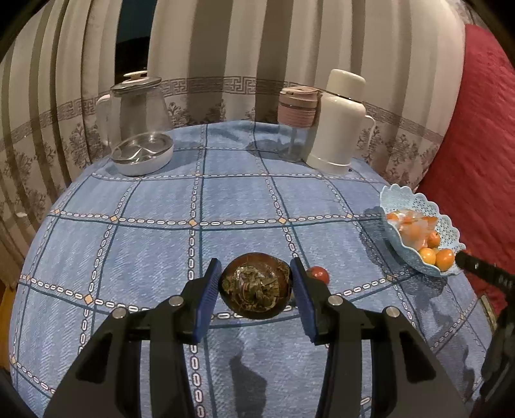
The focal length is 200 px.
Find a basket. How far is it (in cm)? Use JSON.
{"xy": [396, 192], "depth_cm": 31.9}
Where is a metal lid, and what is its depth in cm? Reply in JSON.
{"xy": [141, 152], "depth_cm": 35.4}
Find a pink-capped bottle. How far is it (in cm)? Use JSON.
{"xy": [296, 125], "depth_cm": 39.3}
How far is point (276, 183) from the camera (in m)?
0.361
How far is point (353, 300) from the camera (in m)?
0.195
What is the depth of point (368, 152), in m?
0.623
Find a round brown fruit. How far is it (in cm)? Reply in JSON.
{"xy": [255, 286], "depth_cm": 10.0}
